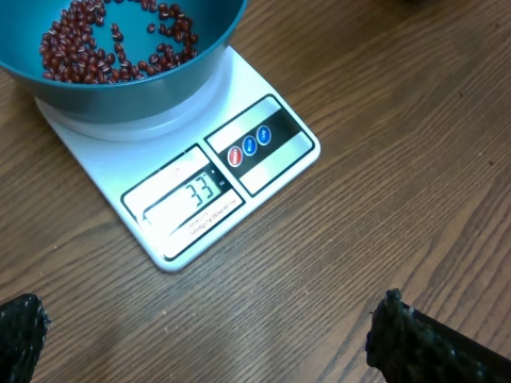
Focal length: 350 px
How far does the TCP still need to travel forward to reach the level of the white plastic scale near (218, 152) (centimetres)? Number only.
16.6
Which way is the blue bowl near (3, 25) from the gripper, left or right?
left
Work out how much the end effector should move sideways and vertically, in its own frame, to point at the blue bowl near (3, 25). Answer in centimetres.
left by 13.1, then up by 7.2
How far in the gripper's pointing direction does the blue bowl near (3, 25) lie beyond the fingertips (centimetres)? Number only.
16.7
